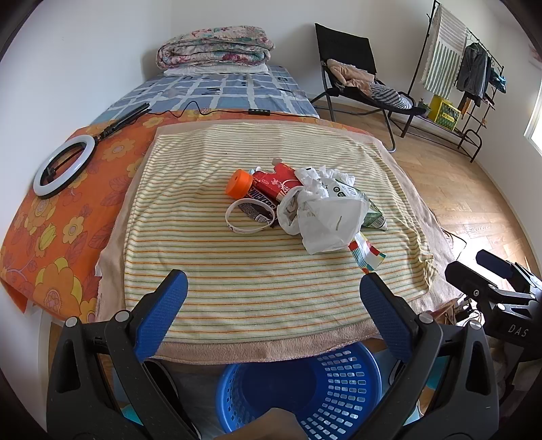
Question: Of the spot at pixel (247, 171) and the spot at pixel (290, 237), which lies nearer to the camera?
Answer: spot at pixel (290, 237)

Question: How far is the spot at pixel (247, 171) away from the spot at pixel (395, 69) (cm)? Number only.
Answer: 201.8

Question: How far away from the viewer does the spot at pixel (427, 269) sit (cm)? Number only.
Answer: 29.3

